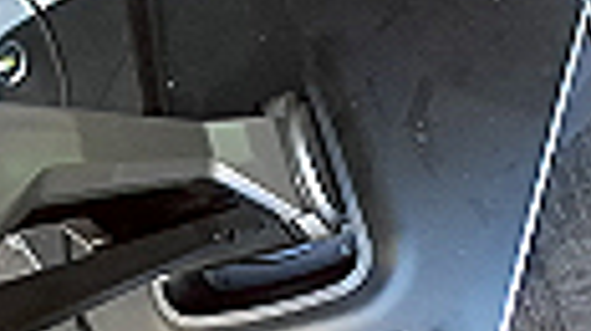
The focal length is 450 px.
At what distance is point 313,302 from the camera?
1.260ft

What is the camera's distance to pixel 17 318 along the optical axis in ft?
0.450

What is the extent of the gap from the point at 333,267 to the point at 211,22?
1.001ft

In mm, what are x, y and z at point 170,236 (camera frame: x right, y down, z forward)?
(-61, 35, 219)

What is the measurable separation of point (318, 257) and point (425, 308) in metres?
0.113

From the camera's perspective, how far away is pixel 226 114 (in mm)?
478

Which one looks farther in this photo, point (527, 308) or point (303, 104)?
point (527, 308)

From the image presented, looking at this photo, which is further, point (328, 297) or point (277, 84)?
point (277, 84)

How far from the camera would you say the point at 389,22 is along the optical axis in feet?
1.321

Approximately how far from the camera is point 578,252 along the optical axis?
0.609m

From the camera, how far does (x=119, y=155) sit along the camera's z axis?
187 mm

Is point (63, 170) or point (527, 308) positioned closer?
point (63, 170)

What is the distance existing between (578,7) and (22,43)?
608 millimetres

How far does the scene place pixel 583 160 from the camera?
23.67 inches

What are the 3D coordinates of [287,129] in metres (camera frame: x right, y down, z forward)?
(-0.006, -0.027, 0.333)

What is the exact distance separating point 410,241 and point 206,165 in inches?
8.20

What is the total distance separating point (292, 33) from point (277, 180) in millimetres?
220

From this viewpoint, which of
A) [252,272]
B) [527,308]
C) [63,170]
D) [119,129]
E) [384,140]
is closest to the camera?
[63,170]

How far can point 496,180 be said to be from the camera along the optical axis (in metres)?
0.363

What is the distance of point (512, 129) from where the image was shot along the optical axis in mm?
361

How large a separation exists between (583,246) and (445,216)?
0.361 meters

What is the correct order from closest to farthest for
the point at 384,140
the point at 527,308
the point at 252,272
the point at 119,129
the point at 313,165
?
the point at 119,129, the point at 313,165, the point at 384,140, the point at 252,272, the point at 527,308

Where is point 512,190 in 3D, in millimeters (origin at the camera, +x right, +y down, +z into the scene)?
(175, 21, 358)
